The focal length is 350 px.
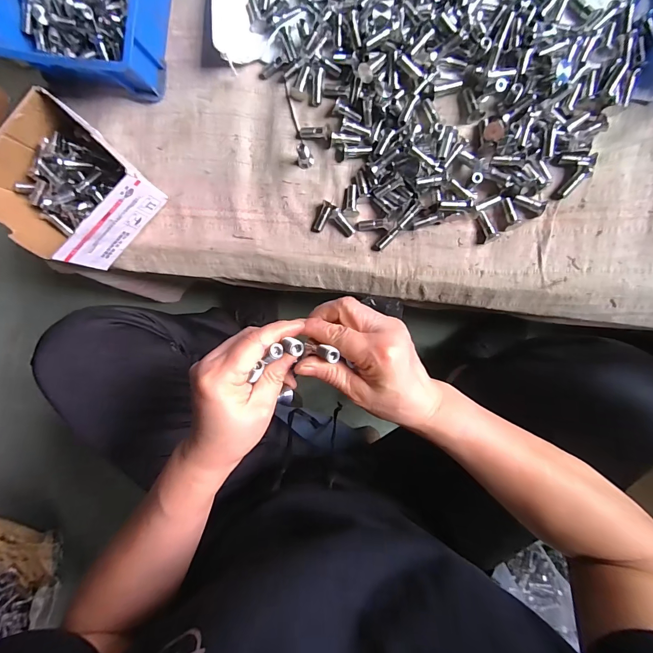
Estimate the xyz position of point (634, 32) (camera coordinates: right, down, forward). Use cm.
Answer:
(33.4, -31.8, 38.2)

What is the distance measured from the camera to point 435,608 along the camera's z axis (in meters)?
0.208

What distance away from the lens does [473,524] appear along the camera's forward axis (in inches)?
14.52

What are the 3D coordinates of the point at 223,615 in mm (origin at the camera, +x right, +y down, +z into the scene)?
(-57, 159, 195)

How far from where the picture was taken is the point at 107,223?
40.2 cm

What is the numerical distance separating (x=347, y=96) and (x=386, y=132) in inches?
2.47

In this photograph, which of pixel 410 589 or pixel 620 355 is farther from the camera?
pixel 620 355

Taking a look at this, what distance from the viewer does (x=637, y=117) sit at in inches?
15.43

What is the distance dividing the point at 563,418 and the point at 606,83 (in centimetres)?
36.3

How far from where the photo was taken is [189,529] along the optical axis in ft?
0.885

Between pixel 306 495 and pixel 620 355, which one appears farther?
pixel 306 495

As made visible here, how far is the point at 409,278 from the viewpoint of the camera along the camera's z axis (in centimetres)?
42.7

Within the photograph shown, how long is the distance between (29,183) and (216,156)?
9.25 inches

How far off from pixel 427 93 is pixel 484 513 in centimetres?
46.6

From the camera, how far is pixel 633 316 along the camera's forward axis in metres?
0.417

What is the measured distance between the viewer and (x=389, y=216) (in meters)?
0.419

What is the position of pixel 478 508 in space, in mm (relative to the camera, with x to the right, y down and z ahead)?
(158, 189, 366)

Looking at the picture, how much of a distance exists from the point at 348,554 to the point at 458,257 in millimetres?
328

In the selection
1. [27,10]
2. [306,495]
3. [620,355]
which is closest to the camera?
[620,355]

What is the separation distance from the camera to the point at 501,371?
0.440 meters

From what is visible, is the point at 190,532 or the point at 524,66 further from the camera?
the point at 524,66

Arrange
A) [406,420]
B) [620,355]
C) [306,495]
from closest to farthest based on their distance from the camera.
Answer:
1. [406,420]
2. [620,355]
3. [306,495]

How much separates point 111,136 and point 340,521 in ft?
1.767
